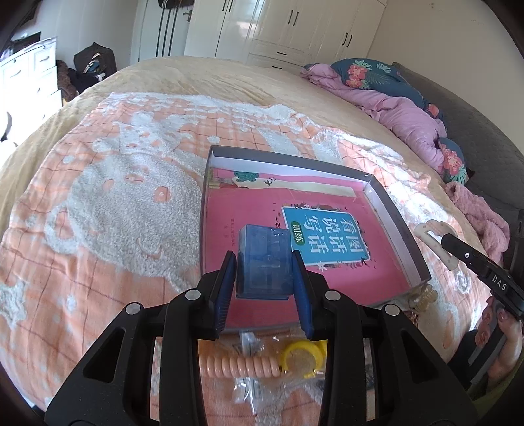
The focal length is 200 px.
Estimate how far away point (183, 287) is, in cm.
16.8
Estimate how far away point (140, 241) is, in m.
0.180
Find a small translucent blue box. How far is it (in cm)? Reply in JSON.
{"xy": [264, 262], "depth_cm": 10.6}
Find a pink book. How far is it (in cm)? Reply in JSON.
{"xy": [262, 209], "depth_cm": 25.3}
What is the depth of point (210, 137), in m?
0.350
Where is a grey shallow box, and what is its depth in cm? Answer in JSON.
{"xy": [396, 223], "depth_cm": 28.8}
